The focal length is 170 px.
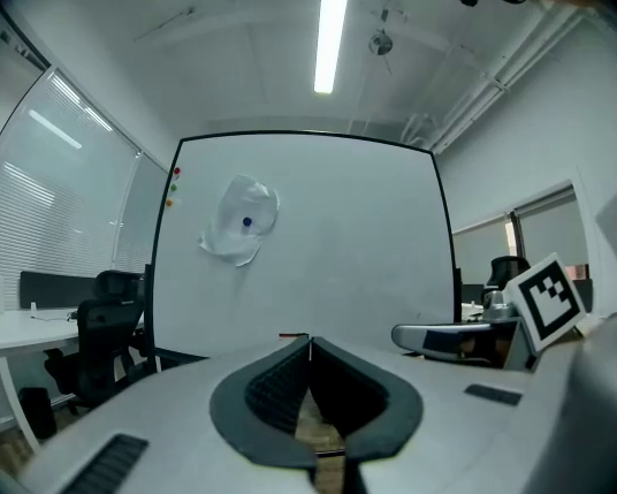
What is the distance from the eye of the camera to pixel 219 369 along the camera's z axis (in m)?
0.059

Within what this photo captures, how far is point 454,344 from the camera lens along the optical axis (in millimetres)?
115

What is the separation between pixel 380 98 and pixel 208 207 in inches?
111.51

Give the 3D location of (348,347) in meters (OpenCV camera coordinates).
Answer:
(0.023, 0.057, 0.089)

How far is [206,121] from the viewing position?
2354 millimetres

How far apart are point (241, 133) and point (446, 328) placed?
868 millimetres

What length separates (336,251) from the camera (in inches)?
22.62

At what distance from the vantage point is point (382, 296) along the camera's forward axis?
21.94 inches

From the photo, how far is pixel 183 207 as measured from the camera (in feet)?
1.864

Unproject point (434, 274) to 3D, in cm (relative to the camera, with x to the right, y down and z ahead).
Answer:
(49.0, 10.5, 58.6)

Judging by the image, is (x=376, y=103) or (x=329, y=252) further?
(x=376, y=103)

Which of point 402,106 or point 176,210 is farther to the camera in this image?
point 402,106

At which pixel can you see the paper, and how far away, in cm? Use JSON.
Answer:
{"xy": [241, 220], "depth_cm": 57.2}

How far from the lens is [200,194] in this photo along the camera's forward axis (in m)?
0.582

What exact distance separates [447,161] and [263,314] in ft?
10.365

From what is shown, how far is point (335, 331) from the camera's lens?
52.5 centimetres

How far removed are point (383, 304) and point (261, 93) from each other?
2.996 metres

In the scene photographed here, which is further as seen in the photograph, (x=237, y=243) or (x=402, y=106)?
(x=402, y=106)
